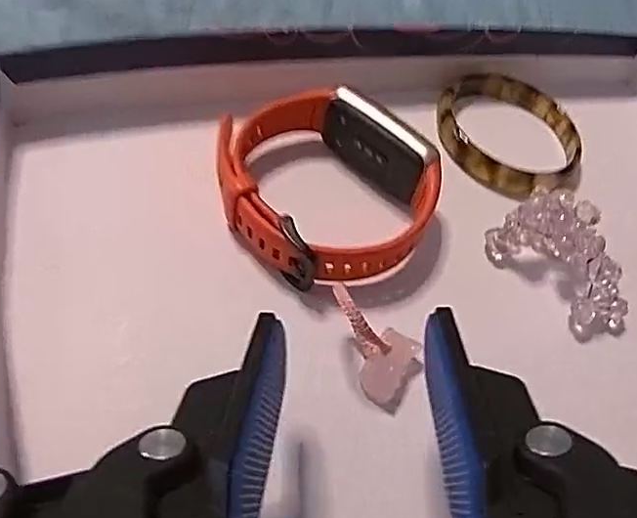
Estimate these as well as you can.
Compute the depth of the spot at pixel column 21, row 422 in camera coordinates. 0.139 m
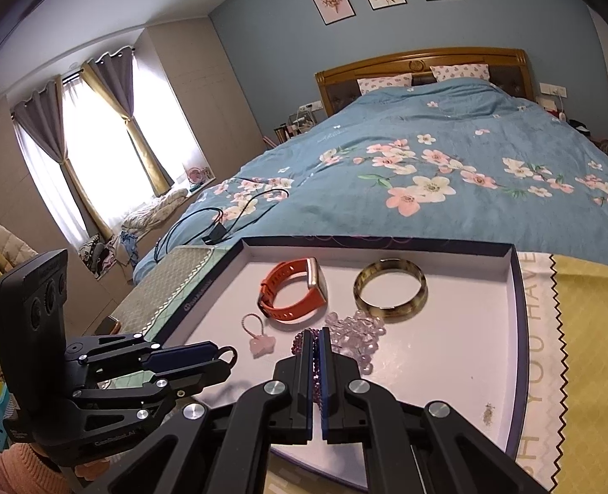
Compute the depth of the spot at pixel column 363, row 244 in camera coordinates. 0.234 m
